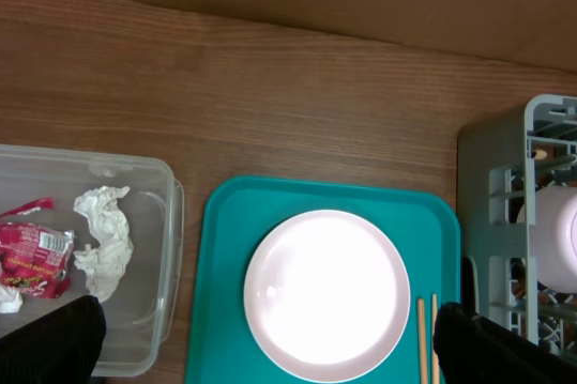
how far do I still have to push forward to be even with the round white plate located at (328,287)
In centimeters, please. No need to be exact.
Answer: Roughly 24 centimeters
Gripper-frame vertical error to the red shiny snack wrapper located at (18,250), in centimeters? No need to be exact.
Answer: 14 centimeters down
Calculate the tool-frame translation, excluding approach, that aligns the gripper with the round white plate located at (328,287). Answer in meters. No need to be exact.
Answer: 0.07 meters right / 0.20 meters down
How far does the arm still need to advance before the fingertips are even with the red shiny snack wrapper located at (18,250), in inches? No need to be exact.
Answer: Roughly 9 inches
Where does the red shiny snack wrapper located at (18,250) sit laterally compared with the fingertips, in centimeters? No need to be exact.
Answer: 27 centimeters left
